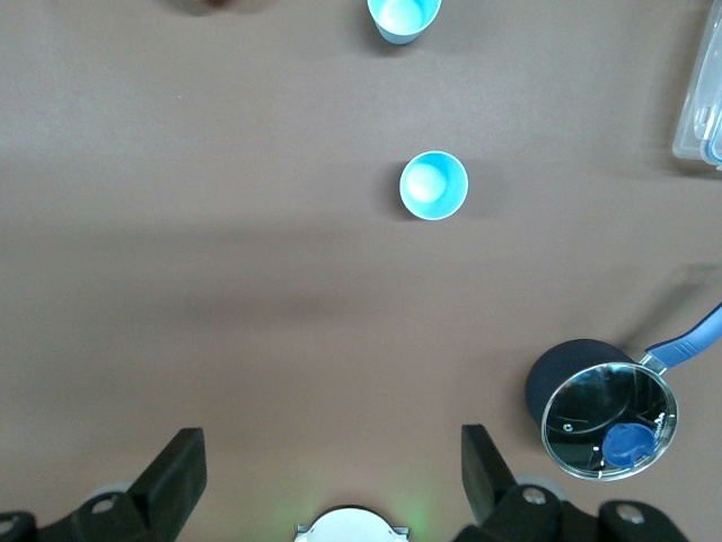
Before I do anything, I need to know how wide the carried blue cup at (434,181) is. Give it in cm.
8.4 centimeters.
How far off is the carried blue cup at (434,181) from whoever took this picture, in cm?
55.4 centimeters.
